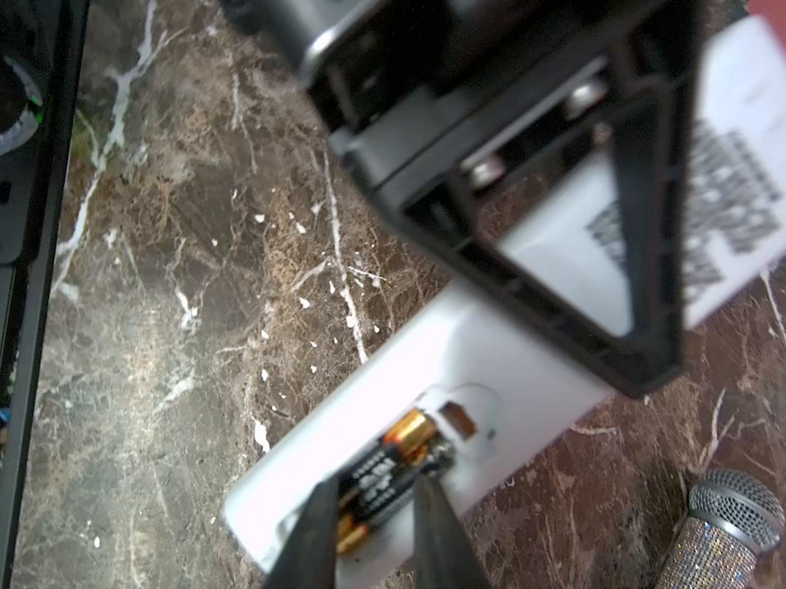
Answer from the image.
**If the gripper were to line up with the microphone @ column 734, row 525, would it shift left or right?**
right

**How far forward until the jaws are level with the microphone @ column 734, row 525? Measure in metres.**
0.092

